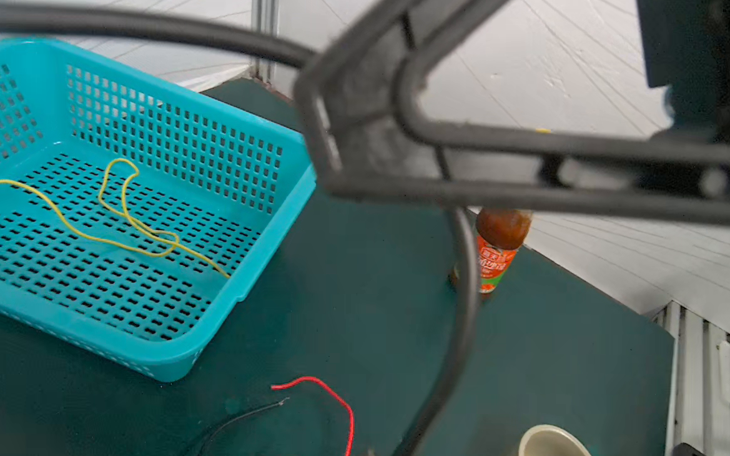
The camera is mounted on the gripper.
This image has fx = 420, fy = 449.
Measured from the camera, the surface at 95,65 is 18 inches away.
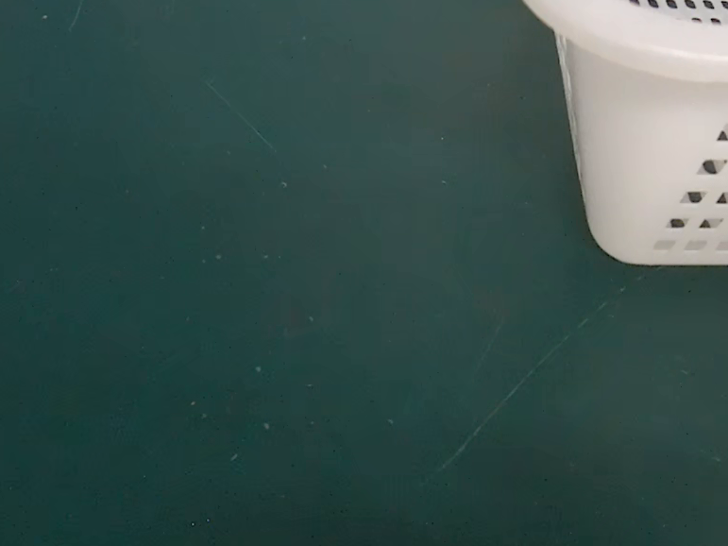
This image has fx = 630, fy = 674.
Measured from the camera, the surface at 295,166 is 10 inches away.
